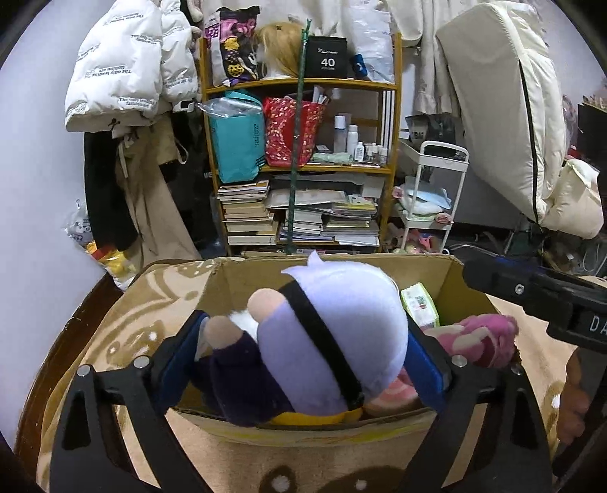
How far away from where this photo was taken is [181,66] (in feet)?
1.590

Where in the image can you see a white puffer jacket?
(114, 72)

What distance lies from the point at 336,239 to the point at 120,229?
0.868 m

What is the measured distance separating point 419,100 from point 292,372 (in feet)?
3.663

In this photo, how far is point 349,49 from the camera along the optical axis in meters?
0.597

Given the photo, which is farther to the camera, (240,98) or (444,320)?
(240,98)

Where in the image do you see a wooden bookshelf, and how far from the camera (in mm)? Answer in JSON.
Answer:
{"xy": [395, 125], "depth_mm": 683}

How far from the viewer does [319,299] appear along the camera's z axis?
2.97 inches

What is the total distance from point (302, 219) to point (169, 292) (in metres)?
0.673

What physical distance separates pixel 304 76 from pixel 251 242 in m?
0.679

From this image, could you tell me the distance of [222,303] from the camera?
20.8cm

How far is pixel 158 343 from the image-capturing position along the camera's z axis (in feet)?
0.779

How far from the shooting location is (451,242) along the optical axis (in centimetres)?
108.7

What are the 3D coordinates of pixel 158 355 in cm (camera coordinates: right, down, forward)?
(-5.2, 3.9, 6.7)

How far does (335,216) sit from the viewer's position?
3.164 feet

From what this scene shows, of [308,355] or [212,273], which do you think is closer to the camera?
[308,355]

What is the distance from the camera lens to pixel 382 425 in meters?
0.097

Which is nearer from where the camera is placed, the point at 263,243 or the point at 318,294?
the point at 318,294

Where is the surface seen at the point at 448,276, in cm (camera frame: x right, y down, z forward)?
(16.0, 3.1, 21.4)
